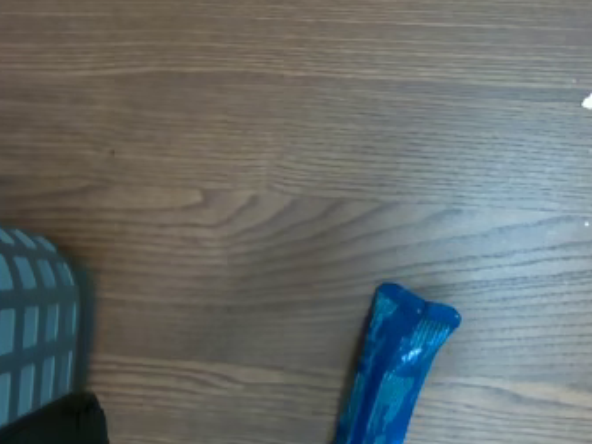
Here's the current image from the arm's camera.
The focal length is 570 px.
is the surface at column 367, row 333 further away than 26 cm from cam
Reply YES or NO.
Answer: YES
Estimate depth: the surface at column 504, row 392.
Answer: 38.4 cm
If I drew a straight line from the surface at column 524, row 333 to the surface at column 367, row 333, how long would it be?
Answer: 11.1 cm
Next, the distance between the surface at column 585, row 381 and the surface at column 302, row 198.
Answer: 24.1 cm
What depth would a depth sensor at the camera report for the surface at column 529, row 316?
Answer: 38.3 cm
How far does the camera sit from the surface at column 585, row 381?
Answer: 37.3 cm
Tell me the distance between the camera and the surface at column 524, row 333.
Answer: 38.3 cm
